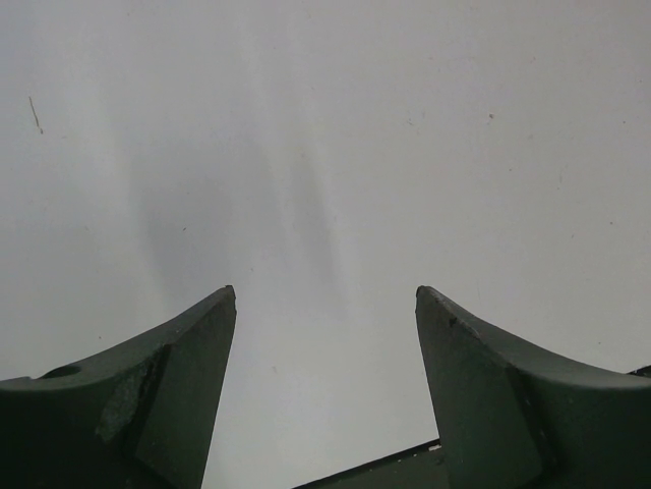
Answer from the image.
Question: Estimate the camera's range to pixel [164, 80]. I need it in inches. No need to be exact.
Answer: 11 inches

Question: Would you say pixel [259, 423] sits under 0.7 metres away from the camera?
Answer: yep

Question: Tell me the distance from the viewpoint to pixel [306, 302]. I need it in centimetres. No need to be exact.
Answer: 31 centimetres

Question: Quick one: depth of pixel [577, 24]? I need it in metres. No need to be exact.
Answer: 0.33 metres

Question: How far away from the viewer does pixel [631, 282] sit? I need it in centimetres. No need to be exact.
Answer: 35 centimetres

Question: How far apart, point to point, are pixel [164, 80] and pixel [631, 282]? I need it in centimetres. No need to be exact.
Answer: 42 centimetres

